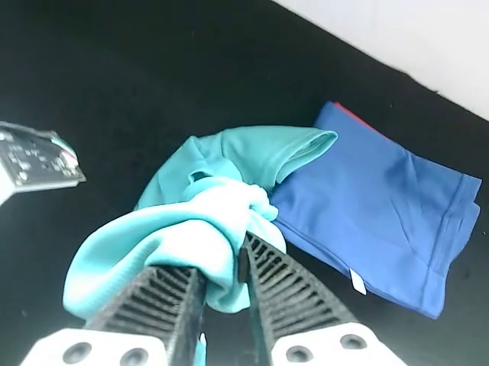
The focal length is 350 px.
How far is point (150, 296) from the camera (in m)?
0.09
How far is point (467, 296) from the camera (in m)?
0.36
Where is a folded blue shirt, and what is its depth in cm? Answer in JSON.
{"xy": [382, 221], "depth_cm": 33.1}
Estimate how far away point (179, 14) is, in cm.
38.8
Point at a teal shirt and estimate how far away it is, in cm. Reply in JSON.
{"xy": [206, 221], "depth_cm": 12.3}
